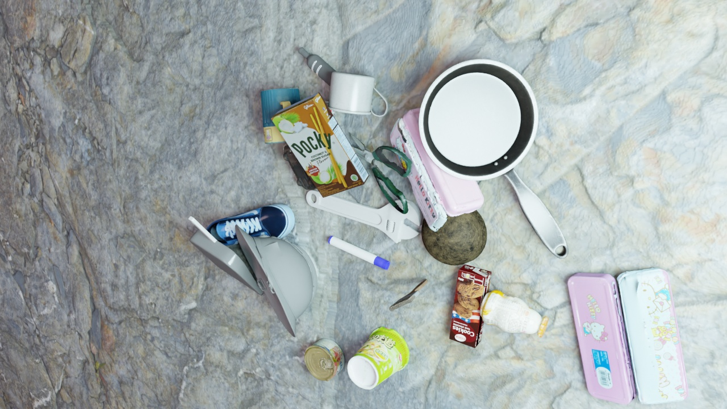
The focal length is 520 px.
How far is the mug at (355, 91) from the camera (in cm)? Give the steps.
Edges: (329, 93), (387, 101)
True size across the line of sight ≈ 10.8 cm
Size in pixels = sqrt((387 - 329)^2 + (101 - 93)^2) = 59 px
Depth = focal length * true size / size in pixels = 520 * 10.8 / 59 = 95.2 cm
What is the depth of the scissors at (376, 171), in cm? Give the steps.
Edges: (351, 133), (403, 213)
True size across the line of sight ≈ 18.1 cm
Size in pixels = sqrt((403 - 351)^2 + (213 - 133)^2) = 95 px
Depth = focal length * true size / size in pixels = 520 * 18.1 / 95 = 99.1 cm
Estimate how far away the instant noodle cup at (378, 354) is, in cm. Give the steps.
Edges: (354, 383), (402, 336)
True size across the line of sight ≈ 13.5 cm
Size in pixels = sqrt((402 - 354)^2 + (383 - 336)^2) = 67 px
Depth = focal length * true size / size in pixels = 520 * 13.5 / 67 = 104.8 cm
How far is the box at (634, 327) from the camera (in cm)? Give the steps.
Edges: (622, 272), (646, 404)
True size across the line of sight ≈ 20.9 cm
Size in pixels = sqrt((646 - 622)^2 + (404 - 272)^2) = 134 px
Depth = focal length * true size / size in pixels = 520 * 20.9 / 134 = 81.1 cm
